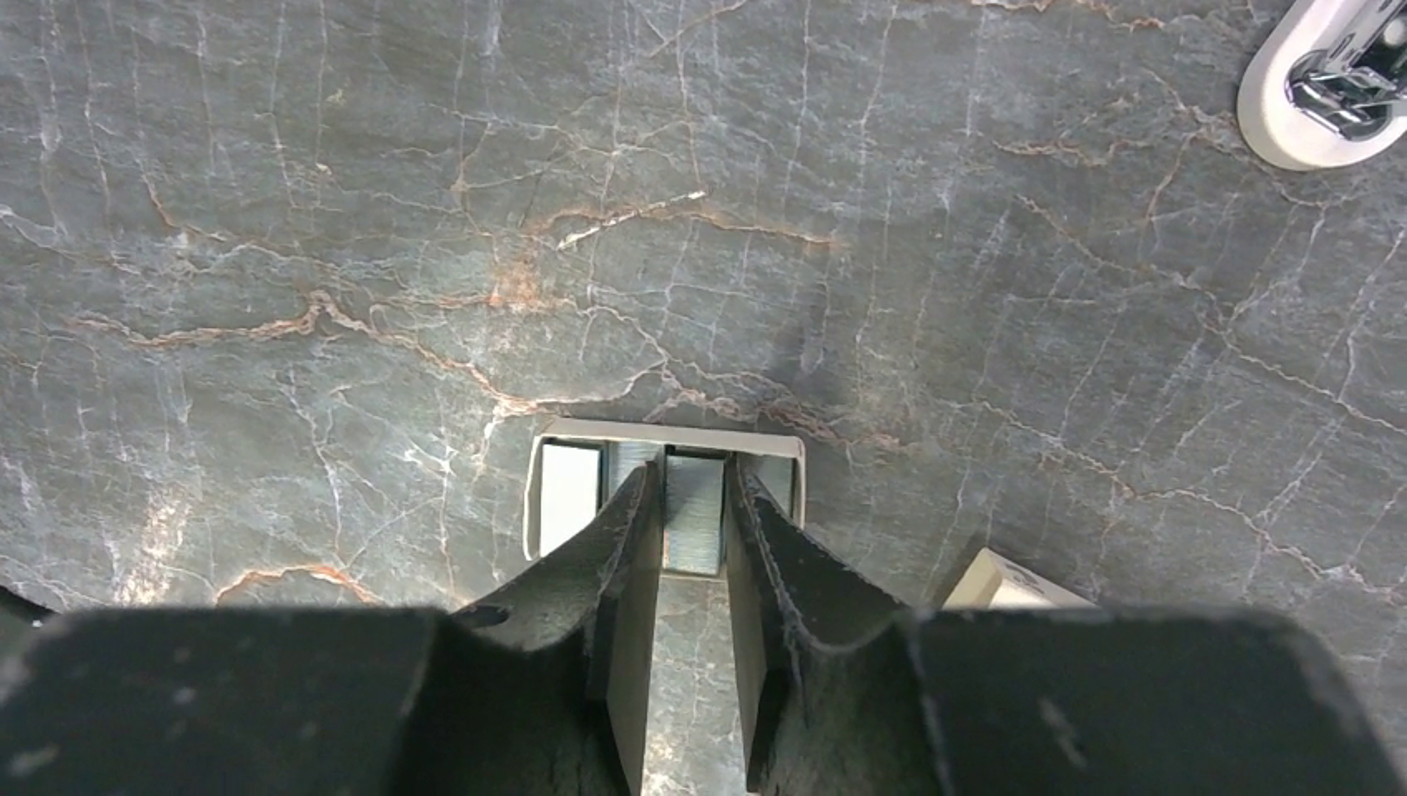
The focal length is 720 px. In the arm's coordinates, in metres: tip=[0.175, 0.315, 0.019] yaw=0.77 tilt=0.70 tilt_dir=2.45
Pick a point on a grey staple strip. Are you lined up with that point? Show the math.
Grey staple strip: pixel (694, 518)
Where the gripper would land, going straight down: (693, 476)
Gap right in the image ≈ -0.001 m
Gap up in the image ≈ -0.011 m
Image right, in the arm's axes = (cos(yaw), sin(yaw)) = (cos(0.77), sin(0.77)) = (0.718, 0.696)
Image up, in the arm's axes = (-sin(yaw), cos(yaw)) = (-0.696, 0.718)
Move = gap right × image right + gap up × image up = -0.001 × (0.718, 0.696) + (-0.011) × (-0.696, 0.718) = (0.007, -0.009) m
Goal = tip + move = (0.175, 0.315) + (0.007, -0.009) = (0.182, 0.306) m
Length of the move = √(0.007² + (-0.009)²) = 0.011 m
Lined up (within 0.02 m)? 0.011 < 0.02, so yes
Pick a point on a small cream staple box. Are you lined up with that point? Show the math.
Small cream staple box: pixel (664, 438)
Where the gripper would land, going straight down: (693, 476)
Gap right in the image ≈ -0.006 m
Gap up in the image ≈ 0.008 m
Image right, in the arm's axes = (cos(yaw), sin(yaw)) = (cos(0.77), sin(0.77)) = (0.718, 0.696)
Image up, in the arm's axes = (-sin(yaw), cos(yaw)) = (-0.696, 0.718)
Move = gap right × image right + gap up × image up = -0.006 × (0.718, 0.696) + 0.008 × (-0.696, 0.718) = (-0.010, 0.002) m
Goal = tip + move = (0.175, 0.315) + (-0.010, 0.002) = (0.165, 0.317) m
Length of the move = √((-0.010)² + 0.002²) = 0.010 m
Lined up (within 0.02 m)? 0.010 < 0.02, so yes
